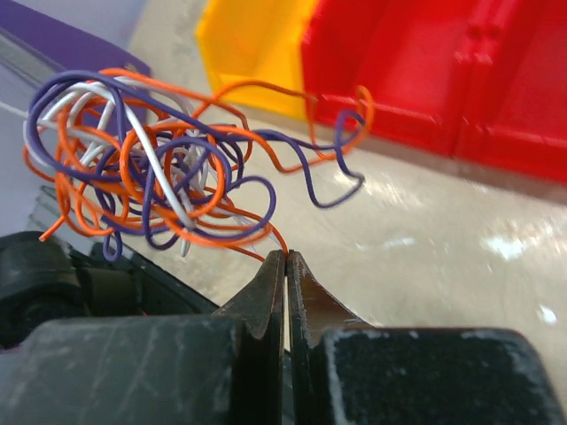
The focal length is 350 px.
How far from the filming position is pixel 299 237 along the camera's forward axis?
1.019 ft

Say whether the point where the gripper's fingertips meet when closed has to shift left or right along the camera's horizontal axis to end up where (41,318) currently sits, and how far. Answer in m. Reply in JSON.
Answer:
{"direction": "left", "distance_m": 0.200}

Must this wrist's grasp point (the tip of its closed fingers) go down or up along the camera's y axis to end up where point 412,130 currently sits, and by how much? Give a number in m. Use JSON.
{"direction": "up", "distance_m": 0.079}

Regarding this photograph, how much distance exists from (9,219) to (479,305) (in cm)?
63.3

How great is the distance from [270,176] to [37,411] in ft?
1.036

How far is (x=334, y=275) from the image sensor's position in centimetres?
28.8

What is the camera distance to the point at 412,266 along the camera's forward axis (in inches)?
10.19

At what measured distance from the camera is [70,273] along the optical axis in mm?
296

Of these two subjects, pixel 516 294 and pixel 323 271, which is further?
pixel 323 271

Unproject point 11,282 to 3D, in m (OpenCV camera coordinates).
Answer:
(-0.213, 0.049, 0.263)

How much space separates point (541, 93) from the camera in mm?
237

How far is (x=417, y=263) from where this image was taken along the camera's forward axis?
25.7 centimetres

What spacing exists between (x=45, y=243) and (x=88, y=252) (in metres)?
0.155

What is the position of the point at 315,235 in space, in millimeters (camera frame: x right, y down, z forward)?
(22, 16, 303)

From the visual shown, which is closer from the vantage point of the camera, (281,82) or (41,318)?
(41,318)

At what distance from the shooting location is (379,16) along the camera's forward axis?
30.7 cm

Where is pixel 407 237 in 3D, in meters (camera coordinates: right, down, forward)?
(0.089, 0.015, 0.265)

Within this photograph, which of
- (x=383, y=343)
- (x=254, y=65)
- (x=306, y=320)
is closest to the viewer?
(x=383, y=343)

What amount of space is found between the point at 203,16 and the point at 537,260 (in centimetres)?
33.2

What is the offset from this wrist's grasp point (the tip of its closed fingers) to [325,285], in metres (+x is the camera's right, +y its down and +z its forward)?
(0.030, 0.038, 0.140)

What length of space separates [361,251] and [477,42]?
0.160 m

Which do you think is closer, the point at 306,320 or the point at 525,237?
the point at 306,320

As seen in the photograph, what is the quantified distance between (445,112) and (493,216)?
8.2 centimetres

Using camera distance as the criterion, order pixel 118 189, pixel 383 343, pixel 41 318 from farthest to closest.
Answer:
pixel 41 318 → pixel 118 189 → pixel 383 343

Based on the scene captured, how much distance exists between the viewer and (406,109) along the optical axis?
237mm

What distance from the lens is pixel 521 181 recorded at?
23.5 centimetres

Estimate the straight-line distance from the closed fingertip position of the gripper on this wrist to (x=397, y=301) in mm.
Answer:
143
